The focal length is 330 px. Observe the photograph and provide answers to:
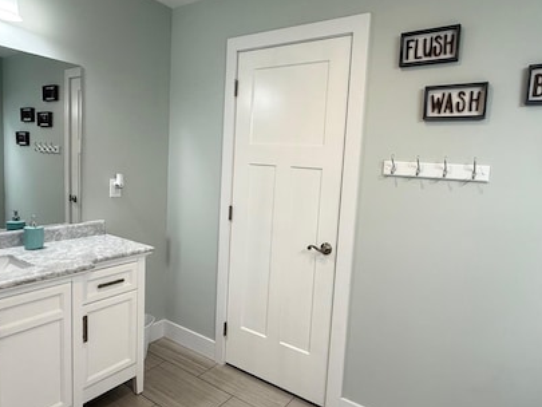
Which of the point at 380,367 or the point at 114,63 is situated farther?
the point at 114,63

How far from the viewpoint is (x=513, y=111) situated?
1.34 metres

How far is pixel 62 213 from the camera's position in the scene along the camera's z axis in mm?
2196

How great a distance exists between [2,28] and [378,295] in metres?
2.42

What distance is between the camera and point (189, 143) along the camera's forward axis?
2.56 metres

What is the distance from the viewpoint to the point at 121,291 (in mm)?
1964

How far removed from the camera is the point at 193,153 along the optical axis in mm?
2544

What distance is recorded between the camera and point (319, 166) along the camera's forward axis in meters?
1.92

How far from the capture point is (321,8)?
184 cm

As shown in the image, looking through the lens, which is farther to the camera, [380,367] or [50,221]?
[50,221]

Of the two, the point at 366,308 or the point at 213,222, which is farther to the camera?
the point at 213,222

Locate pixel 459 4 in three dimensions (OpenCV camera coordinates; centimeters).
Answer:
(88, -92, 144)

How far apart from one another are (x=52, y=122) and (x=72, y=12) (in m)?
0.67

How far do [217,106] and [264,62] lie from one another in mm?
475

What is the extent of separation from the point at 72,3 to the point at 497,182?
2.55 metres

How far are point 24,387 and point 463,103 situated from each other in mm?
2329

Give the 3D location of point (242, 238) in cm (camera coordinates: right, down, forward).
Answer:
(-17, 24, 232)

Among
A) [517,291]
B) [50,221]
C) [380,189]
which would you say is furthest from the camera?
[50,221]

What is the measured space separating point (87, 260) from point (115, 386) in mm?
831

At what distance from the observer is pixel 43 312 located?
5.27 feet

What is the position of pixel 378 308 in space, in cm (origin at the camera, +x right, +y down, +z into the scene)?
(59, 57, 176)

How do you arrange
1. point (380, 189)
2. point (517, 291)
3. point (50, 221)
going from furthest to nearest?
point (50, 221), point (380, 189), point (517, 291)

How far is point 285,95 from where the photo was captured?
203 cm
